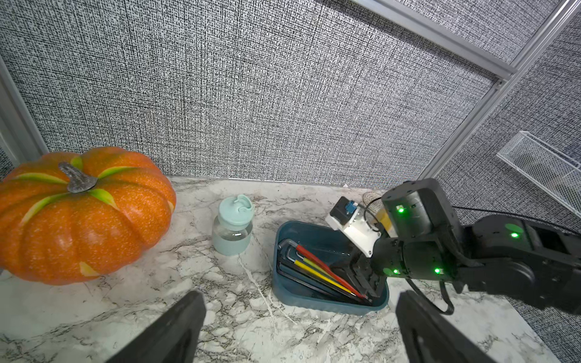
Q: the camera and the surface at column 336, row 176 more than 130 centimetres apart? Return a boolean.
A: false
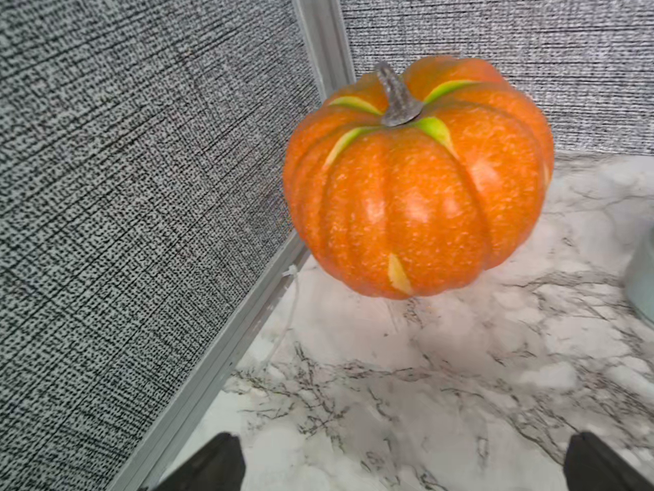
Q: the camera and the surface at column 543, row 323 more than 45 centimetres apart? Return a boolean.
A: false
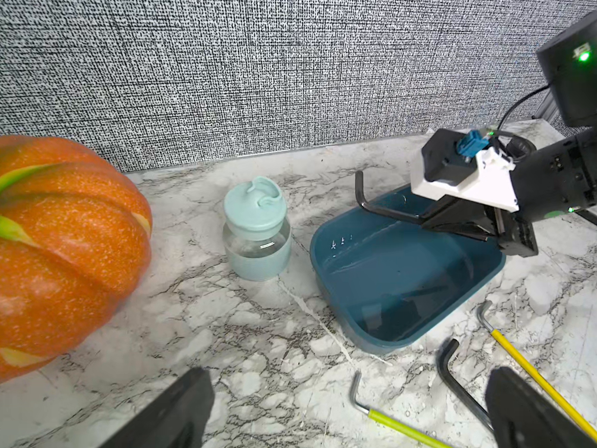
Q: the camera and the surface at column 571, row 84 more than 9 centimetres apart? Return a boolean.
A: true
